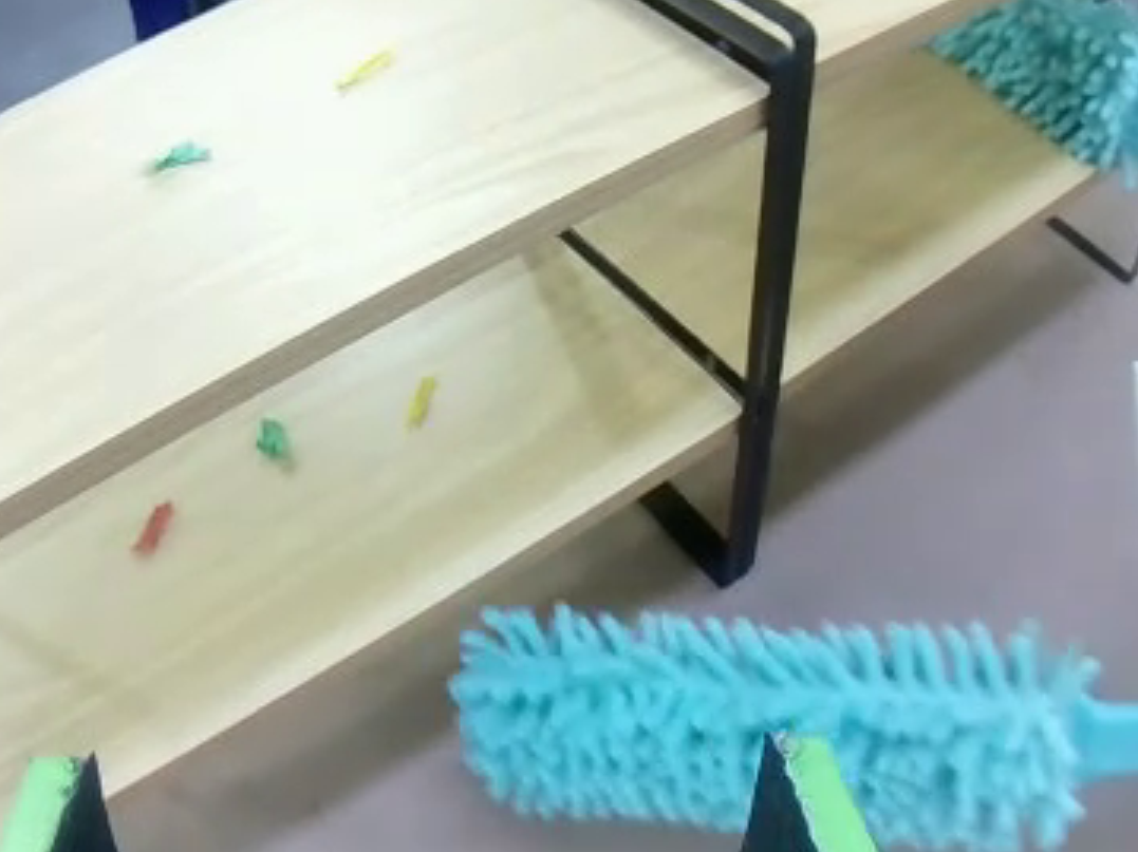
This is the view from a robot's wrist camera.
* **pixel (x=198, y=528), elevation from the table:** 6.3 inches
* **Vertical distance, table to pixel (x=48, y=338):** 13.4 inches
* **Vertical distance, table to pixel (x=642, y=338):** 6.3 inches
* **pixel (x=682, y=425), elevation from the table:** 6.3 inches
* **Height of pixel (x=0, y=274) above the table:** 13.4 inches
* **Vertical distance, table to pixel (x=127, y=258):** 13.4 inches
